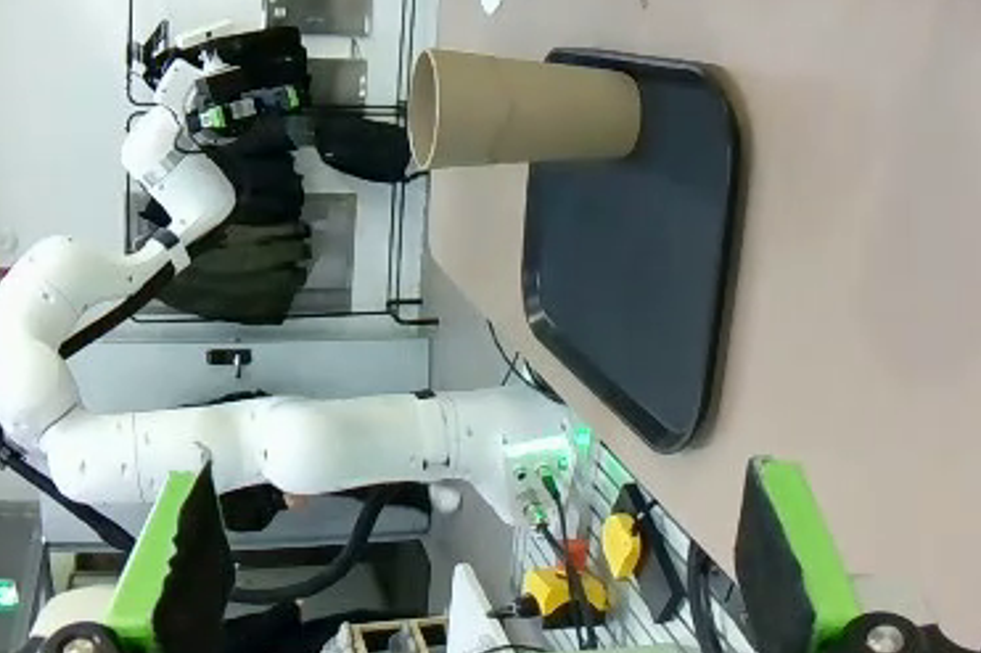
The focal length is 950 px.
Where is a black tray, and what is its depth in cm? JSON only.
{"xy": [630, 241], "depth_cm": 71.3}
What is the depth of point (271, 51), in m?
4.072
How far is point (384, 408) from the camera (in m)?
1.128
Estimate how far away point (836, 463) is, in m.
0.470
